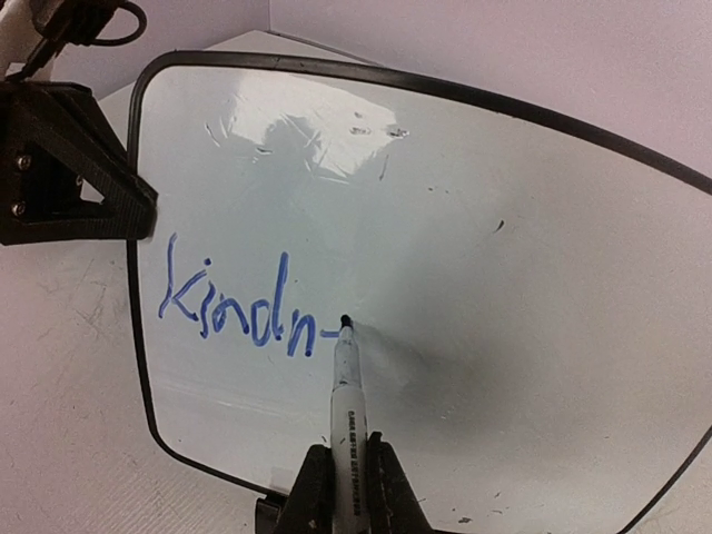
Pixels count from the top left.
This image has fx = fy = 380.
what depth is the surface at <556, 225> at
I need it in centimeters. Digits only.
10.9
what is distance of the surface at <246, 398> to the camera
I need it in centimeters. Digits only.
15.9
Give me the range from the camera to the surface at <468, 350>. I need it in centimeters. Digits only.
13.1
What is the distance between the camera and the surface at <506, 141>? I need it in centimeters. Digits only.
10.3
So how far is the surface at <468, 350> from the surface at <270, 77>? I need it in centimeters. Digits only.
11.4
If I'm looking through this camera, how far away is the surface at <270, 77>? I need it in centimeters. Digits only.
10.7
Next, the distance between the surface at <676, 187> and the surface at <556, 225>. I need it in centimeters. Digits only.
4.9
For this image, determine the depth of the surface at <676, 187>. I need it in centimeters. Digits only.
9.5
